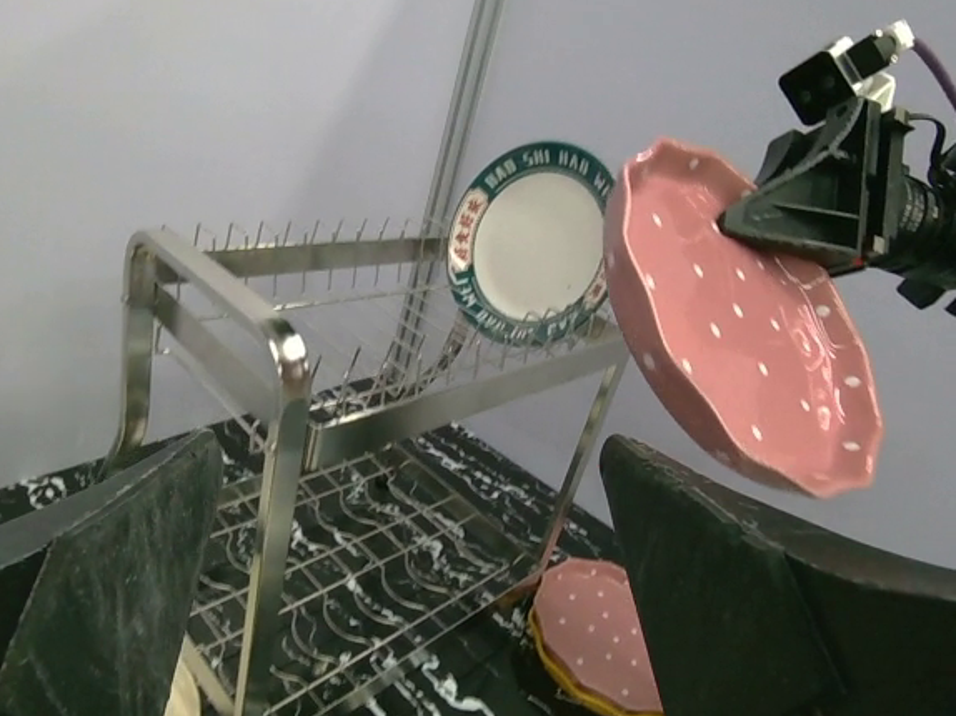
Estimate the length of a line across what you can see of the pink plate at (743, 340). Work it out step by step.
True size ~ 18.4 cm
Edges: (628, 164), (845, 489)
Size in pixels = sqrt((845 - 628)**2 + (489 - 164)**2) = 391 px
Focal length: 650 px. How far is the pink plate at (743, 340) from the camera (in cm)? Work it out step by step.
Depth = focal length * true size / size in pixels = 650 * 18.4 / 391 = 30.6 cm
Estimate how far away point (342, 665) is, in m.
0.65
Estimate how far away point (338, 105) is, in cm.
84.5
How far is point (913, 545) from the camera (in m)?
0.73
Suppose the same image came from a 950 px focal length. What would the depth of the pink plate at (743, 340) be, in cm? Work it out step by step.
Depth = focal length * true size / size in pixels = 950 * 18.4 / 391 = 44.7 cm
